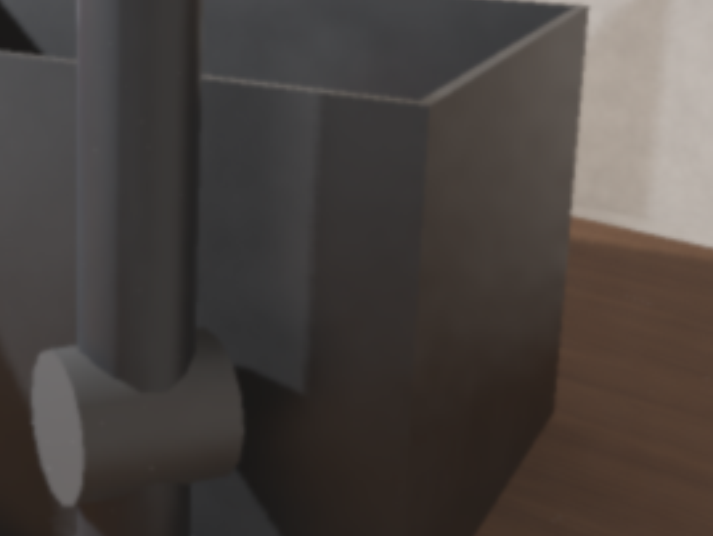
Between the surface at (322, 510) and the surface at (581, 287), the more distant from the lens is the surface at (581, 287).
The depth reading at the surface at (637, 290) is 1.033 meters.
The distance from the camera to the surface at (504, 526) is 0.712 meters.
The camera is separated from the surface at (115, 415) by 0.529 meters.
